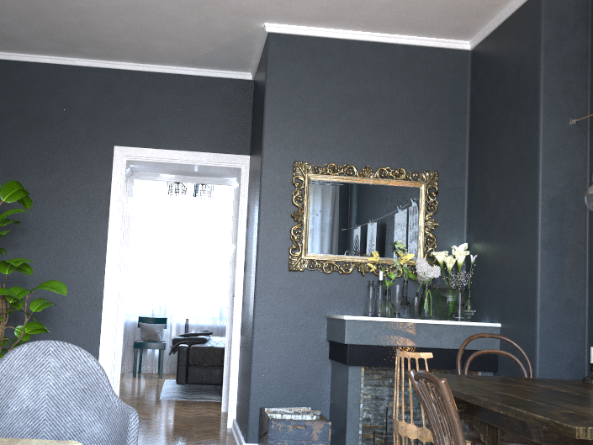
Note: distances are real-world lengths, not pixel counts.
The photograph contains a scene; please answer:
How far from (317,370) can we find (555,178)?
2002mm

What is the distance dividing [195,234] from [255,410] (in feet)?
19.6

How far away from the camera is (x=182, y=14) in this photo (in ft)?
17.1

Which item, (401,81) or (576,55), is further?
(401,81)

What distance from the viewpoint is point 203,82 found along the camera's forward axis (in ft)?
21.0

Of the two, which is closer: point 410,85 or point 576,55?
point 576,55

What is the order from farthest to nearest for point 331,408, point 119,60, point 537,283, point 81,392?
1. point 119,60
2. point 331,408
3. point 537,283
4. point 81,392

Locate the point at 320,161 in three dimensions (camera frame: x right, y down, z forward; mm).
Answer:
(165, -427, 5285)

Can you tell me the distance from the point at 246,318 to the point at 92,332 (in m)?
1.33

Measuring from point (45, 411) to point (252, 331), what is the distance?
2246mm

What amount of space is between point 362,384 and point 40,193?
3170 millimetres

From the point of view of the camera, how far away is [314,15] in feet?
16.9

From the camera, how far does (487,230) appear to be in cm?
502

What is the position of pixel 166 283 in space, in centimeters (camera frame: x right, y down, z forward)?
(-186, 87, 1058)

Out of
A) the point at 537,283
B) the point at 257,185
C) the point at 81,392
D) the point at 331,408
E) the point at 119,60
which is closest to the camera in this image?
the point at 81,392

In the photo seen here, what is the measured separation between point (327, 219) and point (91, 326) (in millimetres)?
2235

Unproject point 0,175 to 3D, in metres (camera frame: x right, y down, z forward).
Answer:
(-2.43, -0.39, 6.05)

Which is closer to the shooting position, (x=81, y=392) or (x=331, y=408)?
(x=81, y=392)

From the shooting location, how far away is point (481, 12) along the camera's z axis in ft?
16.3

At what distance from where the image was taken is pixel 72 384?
300 centimetres

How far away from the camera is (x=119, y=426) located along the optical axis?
9.46ft

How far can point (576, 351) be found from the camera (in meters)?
4.25

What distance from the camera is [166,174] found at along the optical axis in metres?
7.15
